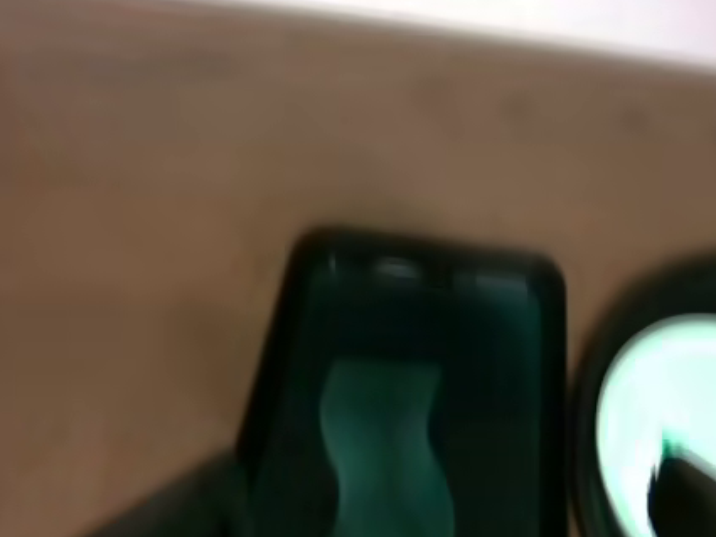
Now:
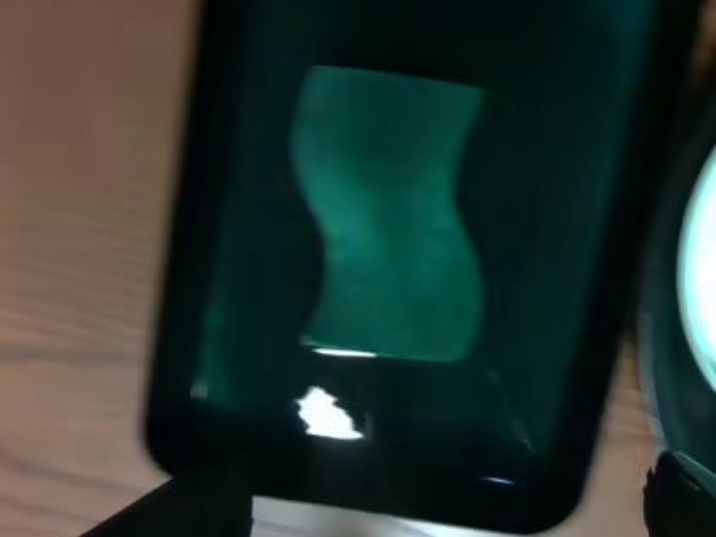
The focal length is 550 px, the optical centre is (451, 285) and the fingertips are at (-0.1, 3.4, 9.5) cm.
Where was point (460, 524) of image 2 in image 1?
out of view
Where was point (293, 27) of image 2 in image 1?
[322, 338]
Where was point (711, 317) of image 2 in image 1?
[639, 520]
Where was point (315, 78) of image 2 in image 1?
[335, 366]
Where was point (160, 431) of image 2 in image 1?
out of view
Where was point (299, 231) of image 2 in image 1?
[320, 474]
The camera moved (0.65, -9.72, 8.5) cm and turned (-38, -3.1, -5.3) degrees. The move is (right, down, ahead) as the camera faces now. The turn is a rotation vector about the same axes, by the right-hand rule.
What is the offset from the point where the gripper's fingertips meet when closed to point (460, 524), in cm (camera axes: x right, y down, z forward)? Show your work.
Match in image 1: out of view, so can't triangulate
Depth: about 25.6 cm
Right of the camera = (x - centre x) * depth / focal length = (460 - 451) * 25.6 / 550 = 0.4 cm
Down from the camera = (y - centre y) * depth / focal length = (524 - 285) * 25.6 / 550 = 11.1 cm
From the fingertips = (right, down, depth) - fingertips = (0.4, 11.1, 25.6) - (-0.1, 3.4, 9.5) = (0.5, 7.7, 16.1) cm
Between the fingers? no
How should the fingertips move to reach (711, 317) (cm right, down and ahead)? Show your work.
Match in image 1: (639, 520)
Lens distortion: small
With the camera's turn undone = (639, 520) rotated by (38, 3.1, 5.3) degrees = (657, 158)
Disparity in y = 158 - 317 = -159 px
Pixels from centre = 158 - 285 = -127 px
Depth = (focal length * move down - pixels from centre * move ahead) / disparity = (550 * (-9.72) - (-127) * 8.5) / (-159) = (-5346 - (-1079.5)) / (-159) = -4266.5 / (-159) = 26.8 cm
Right of the camera: about 12.9 cm
Down from the camera: about 1.6 cm
From the fingertips = (right, down, depth) - fingertips = (12.9, 1.6, 26.8) - (-0.1, 3.4, 9.5) = (13.0, -1.8, 17.3) cm
Between the fingers? no
